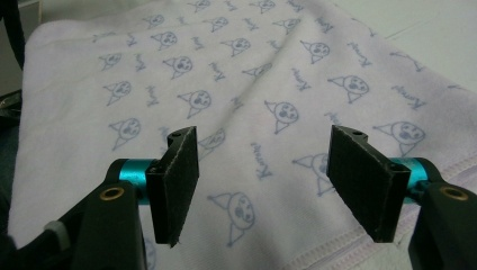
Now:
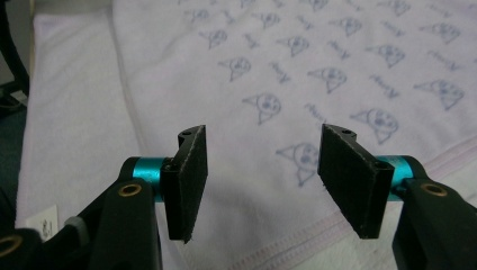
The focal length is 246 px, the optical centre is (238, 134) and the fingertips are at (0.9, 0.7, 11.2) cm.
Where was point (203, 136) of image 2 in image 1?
[193, 138]
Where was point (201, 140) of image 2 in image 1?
[191, 141]
